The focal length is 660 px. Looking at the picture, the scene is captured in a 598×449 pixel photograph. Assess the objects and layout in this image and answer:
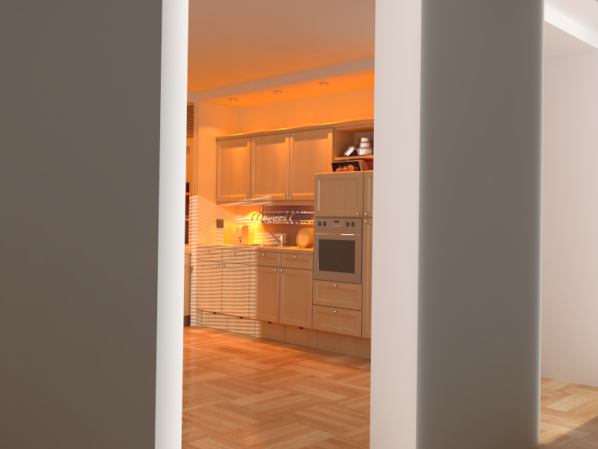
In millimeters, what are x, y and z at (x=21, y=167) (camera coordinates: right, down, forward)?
(-1146, -235, 2696)

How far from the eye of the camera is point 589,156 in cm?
518

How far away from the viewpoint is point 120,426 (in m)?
2.16

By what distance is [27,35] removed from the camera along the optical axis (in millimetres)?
2669

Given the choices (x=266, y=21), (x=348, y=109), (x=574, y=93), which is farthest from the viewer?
(x=348, y=109)

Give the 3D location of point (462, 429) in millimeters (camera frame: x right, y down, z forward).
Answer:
(784, 978, 3199)

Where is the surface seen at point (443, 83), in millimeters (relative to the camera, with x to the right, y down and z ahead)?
(662, -644, 3034)

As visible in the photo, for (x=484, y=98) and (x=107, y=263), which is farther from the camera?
(x=484, y=98)

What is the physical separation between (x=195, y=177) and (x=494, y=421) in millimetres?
4989

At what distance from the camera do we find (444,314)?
3063mm

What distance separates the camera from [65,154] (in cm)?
244

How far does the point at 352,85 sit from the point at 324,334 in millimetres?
2471

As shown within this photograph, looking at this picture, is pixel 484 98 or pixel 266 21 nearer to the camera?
pixel 484 98

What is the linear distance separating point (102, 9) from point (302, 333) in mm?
4740

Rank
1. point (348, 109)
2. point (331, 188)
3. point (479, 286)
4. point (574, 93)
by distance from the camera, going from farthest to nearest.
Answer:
point (348, 109), point (331, 188), point (574, 93), point (479, 286)

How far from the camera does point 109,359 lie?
7.26ft

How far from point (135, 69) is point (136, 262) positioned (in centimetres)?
62

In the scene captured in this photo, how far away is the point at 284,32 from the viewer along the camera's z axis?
5095mm

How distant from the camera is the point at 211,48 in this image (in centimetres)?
561

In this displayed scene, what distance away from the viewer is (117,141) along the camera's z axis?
7.17 feet

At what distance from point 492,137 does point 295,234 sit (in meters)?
4.14

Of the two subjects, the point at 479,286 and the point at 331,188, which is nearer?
the point at 479,286

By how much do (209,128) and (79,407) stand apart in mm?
5652
